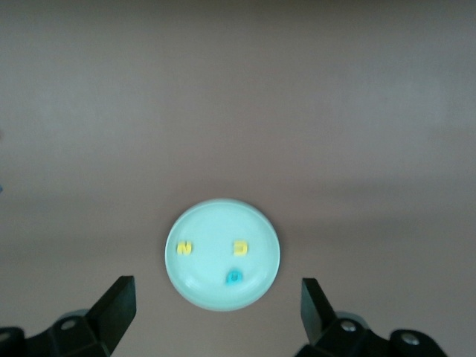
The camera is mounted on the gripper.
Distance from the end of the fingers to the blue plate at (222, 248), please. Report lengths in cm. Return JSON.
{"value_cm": 35.6}
